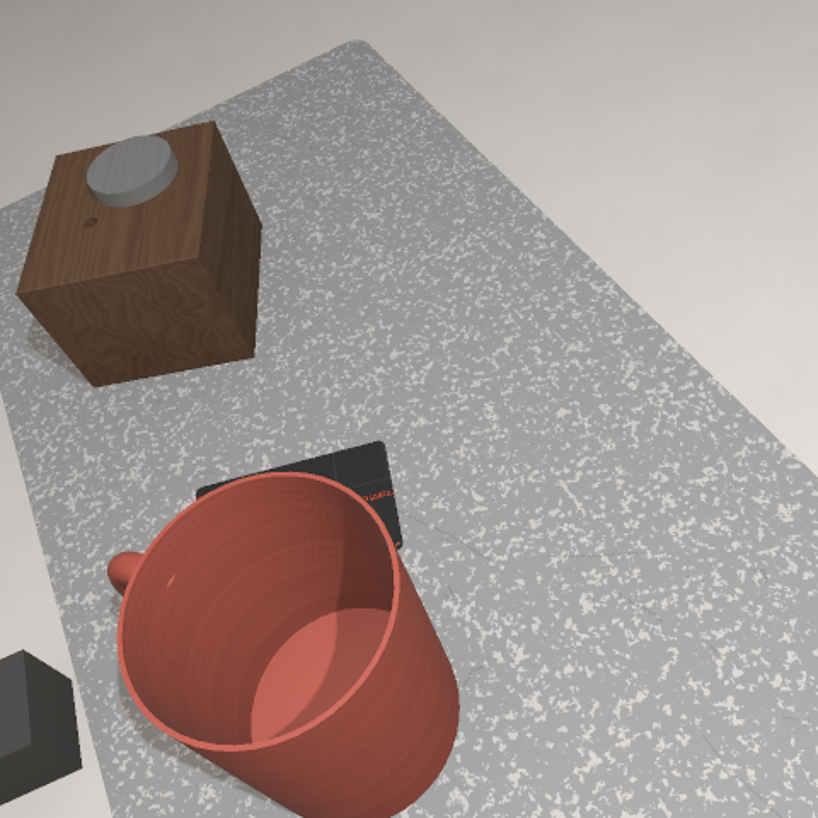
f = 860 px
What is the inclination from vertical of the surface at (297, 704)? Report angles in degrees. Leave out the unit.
90

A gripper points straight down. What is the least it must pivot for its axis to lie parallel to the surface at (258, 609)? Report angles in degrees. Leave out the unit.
0

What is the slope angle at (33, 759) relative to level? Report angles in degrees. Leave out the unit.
90

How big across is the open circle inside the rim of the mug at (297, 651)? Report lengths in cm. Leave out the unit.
7.5

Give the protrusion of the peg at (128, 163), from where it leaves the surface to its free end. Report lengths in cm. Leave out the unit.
0.8

